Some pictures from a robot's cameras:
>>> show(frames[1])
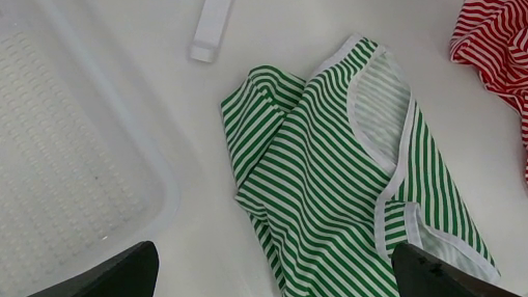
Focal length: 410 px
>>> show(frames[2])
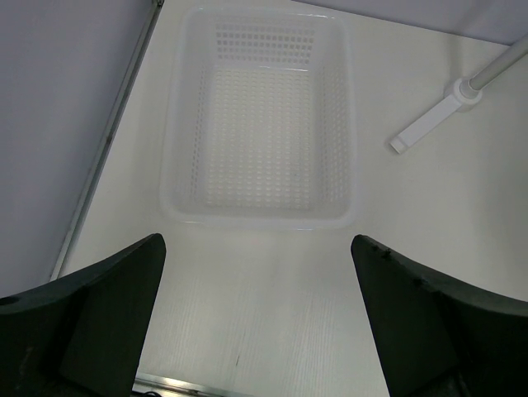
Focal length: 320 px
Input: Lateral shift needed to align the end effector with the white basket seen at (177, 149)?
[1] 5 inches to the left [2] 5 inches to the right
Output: 1
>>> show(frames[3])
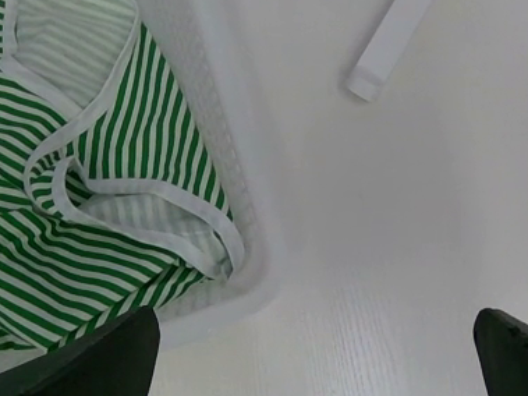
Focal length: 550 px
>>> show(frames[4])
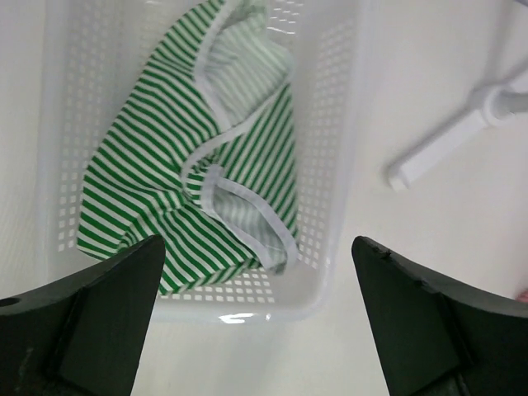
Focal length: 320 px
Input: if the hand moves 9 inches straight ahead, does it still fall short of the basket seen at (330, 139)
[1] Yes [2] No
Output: 2
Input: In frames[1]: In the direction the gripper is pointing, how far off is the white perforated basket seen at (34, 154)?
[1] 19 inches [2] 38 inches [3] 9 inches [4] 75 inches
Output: 3
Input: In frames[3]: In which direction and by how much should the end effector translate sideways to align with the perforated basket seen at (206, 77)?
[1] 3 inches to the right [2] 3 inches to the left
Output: 2
